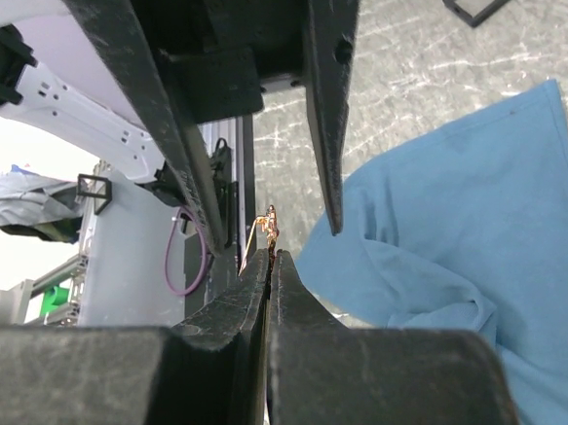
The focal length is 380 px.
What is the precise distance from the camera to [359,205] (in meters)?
0.463

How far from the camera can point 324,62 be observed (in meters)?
0.147

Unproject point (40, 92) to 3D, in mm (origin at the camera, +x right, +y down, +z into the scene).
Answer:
(-266, -131, 415)

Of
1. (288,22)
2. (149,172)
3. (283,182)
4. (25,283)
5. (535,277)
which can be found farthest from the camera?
(25,283)

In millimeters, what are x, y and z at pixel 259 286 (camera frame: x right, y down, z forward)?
(-7, 20, 105)

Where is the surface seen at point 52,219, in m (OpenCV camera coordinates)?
(-0.813, 0.024, 1.338)

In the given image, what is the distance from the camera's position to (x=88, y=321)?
82.6 centimetres

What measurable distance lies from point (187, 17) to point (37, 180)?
1.466m

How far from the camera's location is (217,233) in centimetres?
17.8

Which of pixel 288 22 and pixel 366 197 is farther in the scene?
pixel 366 197

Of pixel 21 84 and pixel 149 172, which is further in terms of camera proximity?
pixel 149 172

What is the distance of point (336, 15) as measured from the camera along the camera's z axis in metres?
0.134

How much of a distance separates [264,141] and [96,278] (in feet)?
1.709

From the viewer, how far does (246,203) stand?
2.052 feet

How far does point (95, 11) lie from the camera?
0.370 ft

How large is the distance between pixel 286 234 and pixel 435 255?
214 millimetres

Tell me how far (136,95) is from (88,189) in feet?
3.033

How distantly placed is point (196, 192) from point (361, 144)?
15.11 inches

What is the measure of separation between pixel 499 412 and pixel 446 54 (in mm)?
527

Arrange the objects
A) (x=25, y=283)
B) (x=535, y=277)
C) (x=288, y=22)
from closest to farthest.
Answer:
(x=288, y=22) → (x=535, y=277) → (x=25, y=283)

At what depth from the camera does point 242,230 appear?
0.611 metres

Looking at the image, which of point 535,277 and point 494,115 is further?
point 494,115

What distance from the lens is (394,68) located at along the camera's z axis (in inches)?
20.57
